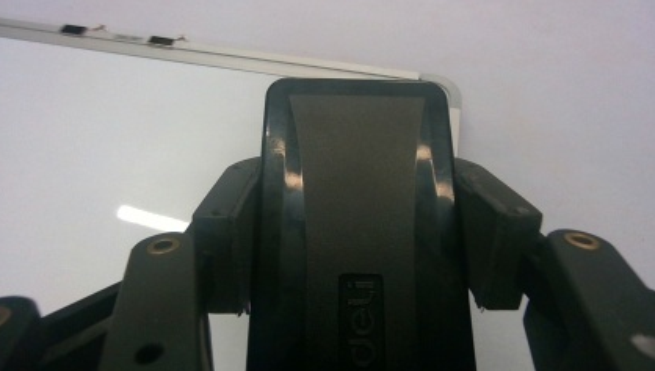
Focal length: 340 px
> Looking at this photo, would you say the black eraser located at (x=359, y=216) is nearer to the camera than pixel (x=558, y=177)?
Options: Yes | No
Yes
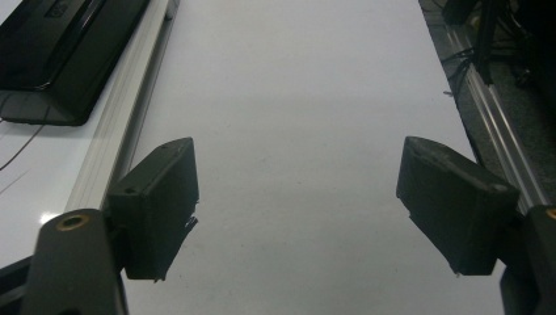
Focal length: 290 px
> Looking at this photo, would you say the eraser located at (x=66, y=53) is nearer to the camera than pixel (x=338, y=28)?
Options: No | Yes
Yes
